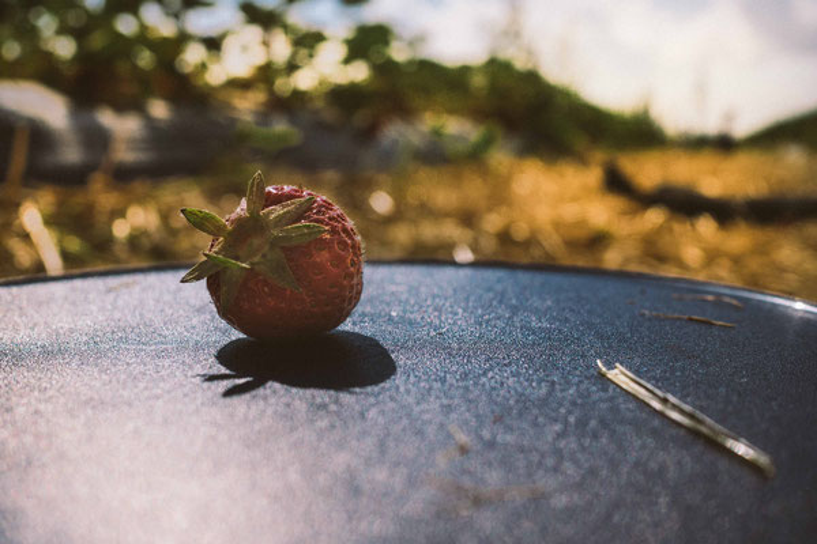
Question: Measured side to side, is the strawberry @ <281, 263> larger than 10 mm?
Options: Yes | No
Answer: Yes

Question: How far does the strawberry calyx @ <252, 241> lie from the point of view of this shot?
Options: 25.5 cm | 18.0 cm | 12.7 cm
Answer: 18.0 cm

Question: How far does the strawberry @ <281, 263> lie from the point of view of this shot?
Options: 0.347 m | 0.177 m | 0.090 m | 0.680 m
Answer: 0.177 m

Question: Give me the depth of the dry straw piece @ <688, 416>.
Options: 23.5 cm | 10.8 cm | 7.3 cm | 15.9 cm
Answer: 15.9 cm

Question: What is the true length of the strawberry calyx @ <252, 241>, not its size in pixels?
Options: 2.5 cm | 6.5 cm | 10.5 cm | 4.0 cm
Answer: 2.5 cm

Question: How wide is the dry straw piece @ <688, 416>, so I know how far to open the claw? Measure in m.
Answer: 0.003 m

